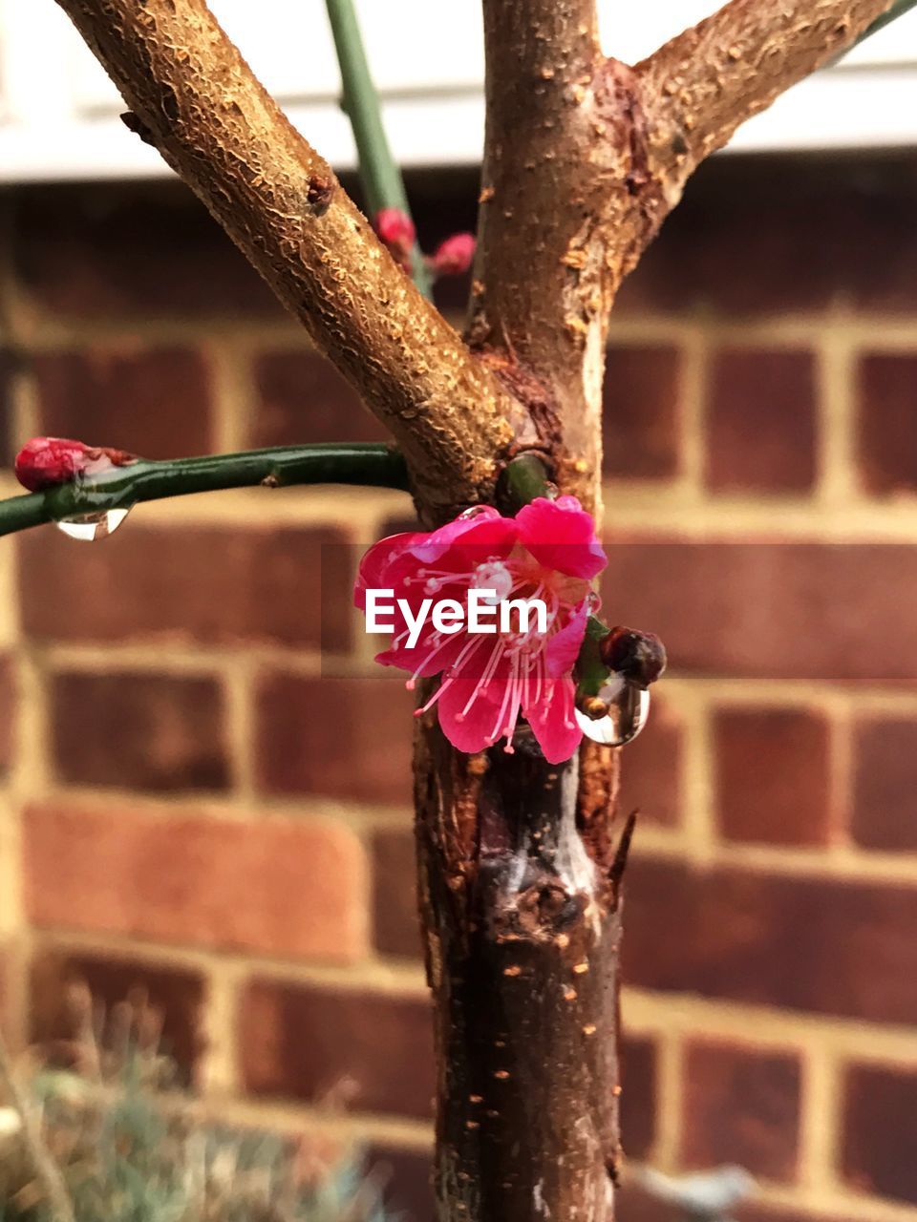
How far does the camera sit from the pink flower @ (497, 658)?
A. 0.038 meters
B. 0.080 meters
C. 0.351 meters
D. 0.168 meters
D
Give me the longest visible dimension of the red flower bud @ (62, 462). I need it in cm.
1.2 centimeters
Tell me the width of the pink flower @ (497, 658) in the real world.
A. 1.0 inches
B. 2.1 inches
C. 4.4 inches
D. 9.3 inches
A
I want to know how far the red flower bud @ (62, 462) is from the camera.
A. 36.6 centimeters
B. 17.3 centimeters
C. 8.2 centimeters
B
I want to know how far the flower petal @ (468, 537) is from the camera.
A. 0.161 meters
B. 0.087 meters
A
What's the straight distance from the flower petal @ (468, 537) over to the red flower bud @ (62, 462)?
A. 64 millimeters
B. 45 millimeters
B
